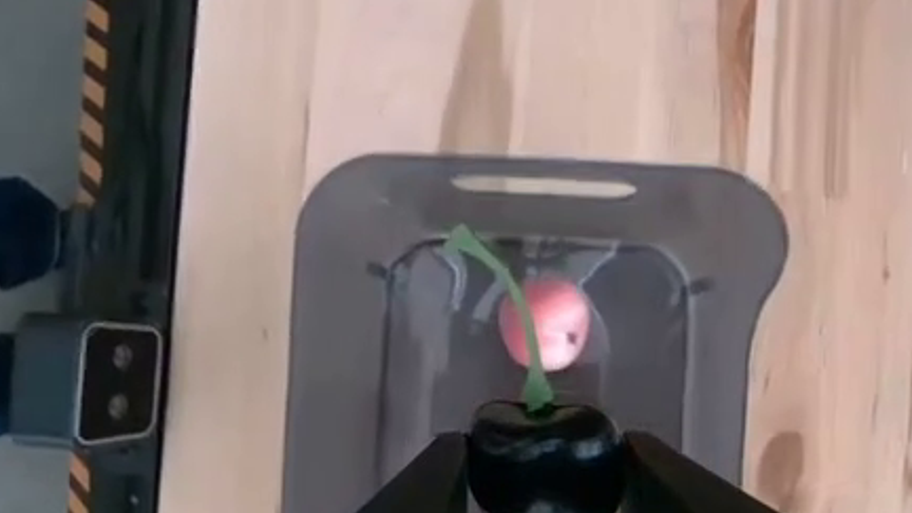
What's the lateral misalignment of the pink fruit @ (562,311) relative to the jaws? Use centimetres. 1.5 cm to the right.
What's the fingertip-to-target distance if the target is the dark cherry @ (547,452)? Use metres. 0.012 m.
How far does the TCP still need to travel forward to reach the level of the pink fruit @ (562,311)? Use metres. 0.134 m.
